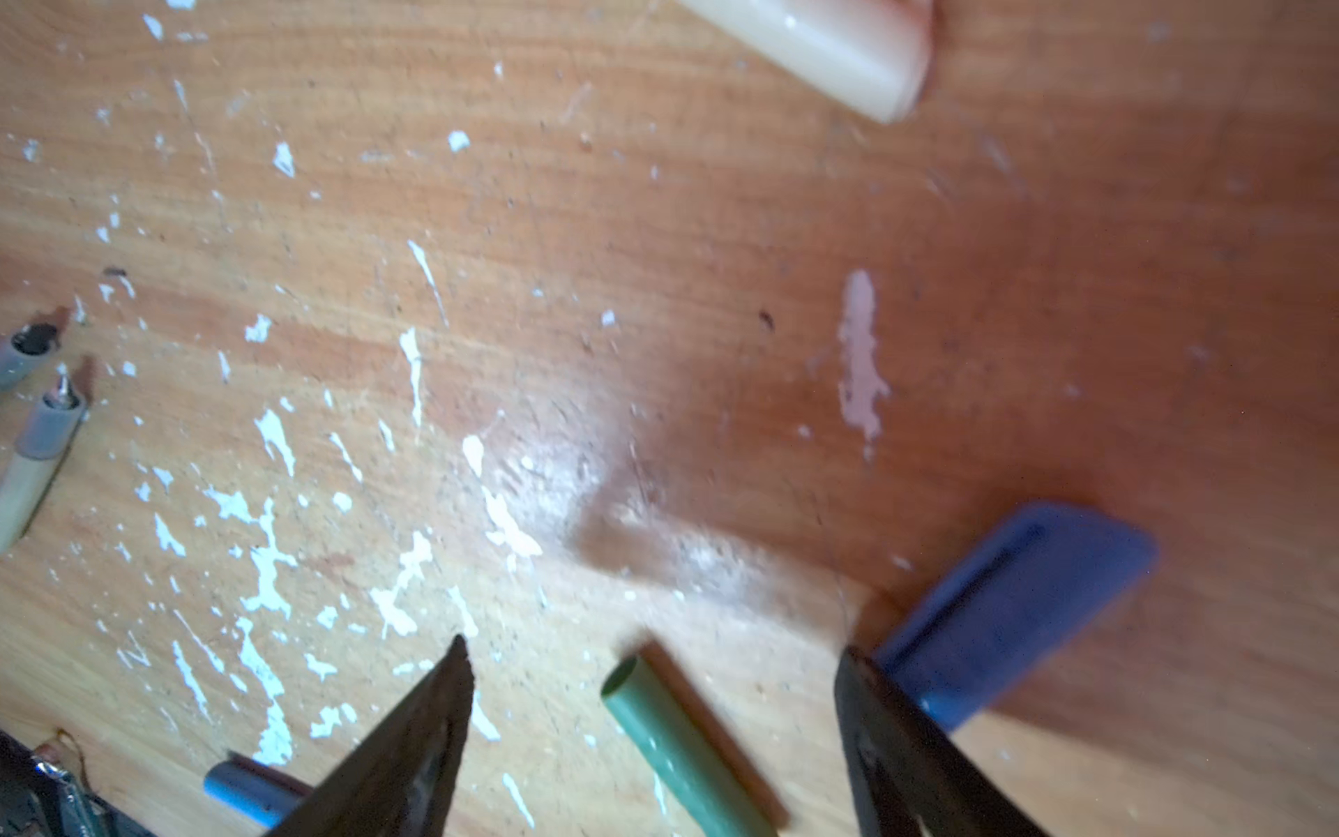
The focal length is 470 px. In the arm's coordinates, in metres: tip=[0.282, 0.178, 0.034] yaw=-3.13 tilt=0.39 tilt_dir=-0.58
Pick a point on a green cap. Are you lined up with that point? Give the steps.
Green cap: at (680, 753)
Going straight down, the gripper lands at: (674, 612)
Gap right in the image ≈ 0.005 m
Gap up in the image ≈ -0.027 m
Image right, in the arm's axes = (cos(yaw), sin(yaw)) = (cos(-3.13), sin(-3.13)) = (-1.000, -0.012)
Image up, in the arm's axes = (-sin(yaw), cos(yaw)) = (0.012, -1.000)
Move = gap right × image right + gap up × image up = 0.005 × (-1.000, -0.012) + (-0.027) × (0.012, -1.000) = (-0.005, 0.027) m
Target = tip + move = (0.282, 0.178) + (-0.005, 0.027) = (0.277, 0.205) m
Length of the move = √((-0.005)² + 0.027²) = 0.027 m
Lined up (within 0.02 m)? 0.027 ≥ 0.02, so no
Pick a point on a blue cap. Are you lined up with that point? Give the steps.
Blue cap: at (1013, 608)
Going straight down, the gripper lands at: (674, 612)
Gap right in the image ≈ 0.061 m
Gap up in the image ≈ 0.021 m
Image right, in the arm's axes = (cos(yaw), sin(yaw)) = (cos(-3.13), sin(-3.13)) = (-1.000, -0.012)
Image up, in the arm's axes = (-sin(yaw), cos(yaw)) = (0.012, -1.000)
Move = gap right × image right + gap up × image up = 0.061 × (-1.000, -0.012) + 0.021 × (0.012, -1.000) = (-0.061, -0.022) m
Target = tip + move = (0.282, 0.178) + (-0.061, -0.022) = (0.221, 0.156) m
Length of the move = √((-0.061)² + (-0.022)²) = 0.065 m
Lined up (within 0.02 m)? 0.065 ≥ 0.02, so no
